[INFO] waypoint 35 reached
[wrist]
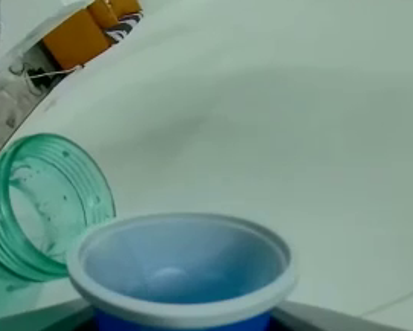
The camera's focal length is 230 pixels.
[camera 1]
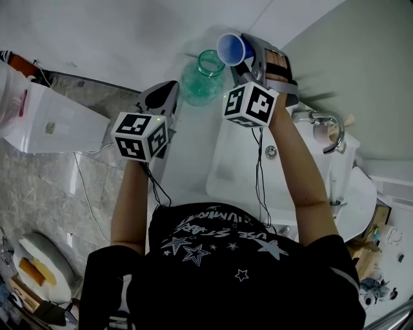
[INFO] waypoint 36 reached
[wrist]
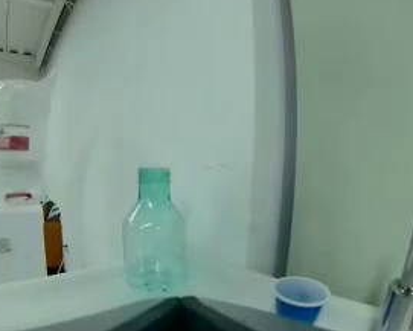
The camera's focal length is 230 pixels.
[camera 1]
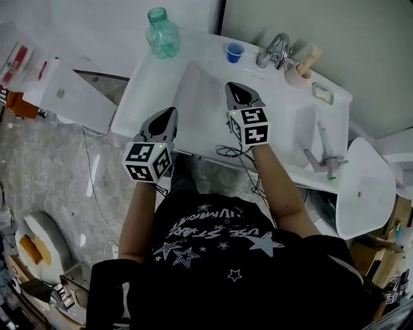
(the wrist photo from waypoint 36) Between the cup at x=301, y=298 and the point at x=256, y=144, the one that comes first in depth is the cup at x=301, y=298.
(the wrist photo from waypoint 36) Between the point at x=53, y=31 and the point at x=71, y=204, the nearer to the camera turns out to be the point at x=71, y=204.
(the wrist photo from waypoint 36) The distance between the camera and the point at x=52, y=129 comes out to 219 cm.
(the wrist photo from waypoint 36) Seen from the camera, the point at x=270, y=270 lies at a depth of 46 cm.
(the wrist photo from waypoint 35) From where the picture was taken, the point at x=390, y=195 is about 15 cm away.
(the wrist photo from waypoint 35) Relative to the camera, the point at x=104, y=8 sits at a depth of 138 cm.
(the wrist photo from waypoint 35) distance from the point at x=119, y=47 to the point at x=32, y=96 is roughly 70 cm
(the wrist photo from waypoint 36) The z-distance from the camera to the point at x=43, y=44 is 250 cm.
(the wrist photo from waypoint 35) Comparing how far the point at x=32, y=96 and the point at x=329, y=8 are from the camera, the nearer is the point at x=329, y=8.
